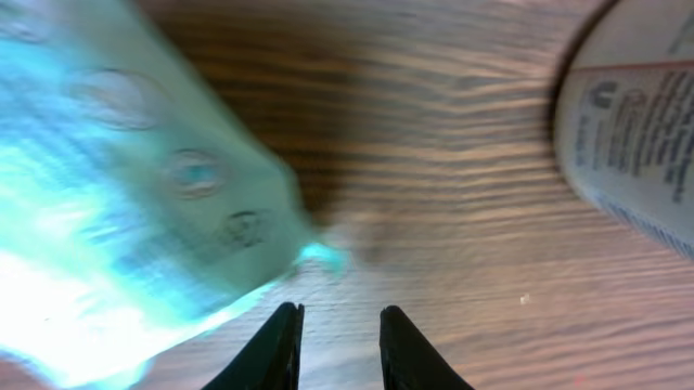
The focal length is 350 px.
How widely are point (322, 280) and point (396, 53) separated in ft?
0.23

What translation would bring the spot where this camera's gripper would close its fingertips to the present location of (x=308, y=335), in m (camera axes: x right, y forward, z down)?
(-0.012, 0.025, 0.014)

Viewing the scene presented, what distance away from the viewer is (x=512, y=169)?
10.4 centimetres

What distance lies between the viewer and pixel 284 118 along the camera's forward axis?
89 millimetres

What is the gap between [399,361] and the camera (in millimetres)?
66

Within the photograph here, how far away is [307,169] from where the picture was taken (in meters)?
0.10

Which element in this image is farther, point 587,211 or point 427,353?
point 587,211

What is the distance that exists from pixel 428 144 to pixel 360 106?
0.073ft

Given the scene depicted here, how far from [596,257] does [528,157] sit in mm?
53

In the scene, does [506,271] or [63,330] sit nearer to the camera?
[63,330]

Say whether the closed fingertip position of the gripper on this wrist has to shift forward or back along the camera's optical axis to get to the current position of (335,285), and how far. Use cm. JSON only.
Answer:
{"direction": "forward", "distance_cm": 1.8}

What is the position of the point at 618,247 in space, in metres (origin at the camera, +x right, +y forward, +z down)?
(0.098, 0.124, 0.019)

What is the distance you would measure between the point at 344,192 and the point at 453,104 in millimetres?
38

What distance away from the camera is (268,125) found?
0.291 ft

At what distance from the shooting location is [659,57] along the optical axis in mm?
70

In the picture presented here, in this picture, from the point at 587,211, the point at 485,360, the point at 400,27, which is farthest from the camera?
the point at 485,360

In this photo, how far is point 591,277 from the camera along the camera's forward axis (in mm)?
129

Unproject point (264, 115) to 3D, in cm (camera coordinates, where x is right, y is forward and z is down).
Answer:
(-2.0, 8.8, -2.0)

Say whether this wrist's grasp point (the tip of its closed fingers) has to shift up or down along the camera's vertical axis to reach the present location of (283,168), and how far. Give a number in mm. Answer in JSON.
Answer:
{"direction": "up", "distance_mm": 42}

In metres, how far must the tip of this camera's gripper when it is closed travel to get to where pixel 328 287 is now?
0.02

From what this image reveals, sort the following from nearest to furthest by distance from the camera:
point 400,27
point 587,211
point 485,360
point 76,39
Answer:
point 76,39
point 400,27
point 587,211
point 485,360

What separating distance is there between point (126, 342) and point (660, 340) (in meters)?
0.20

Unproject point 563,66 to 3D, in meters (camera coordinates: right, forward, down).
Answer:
(0.059, 0.094, -0.034)

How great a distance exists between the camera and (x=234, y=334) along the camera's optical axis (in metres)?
0.12

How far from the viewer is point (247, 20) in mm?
78

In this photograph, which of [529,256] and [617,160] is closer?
[617,160]
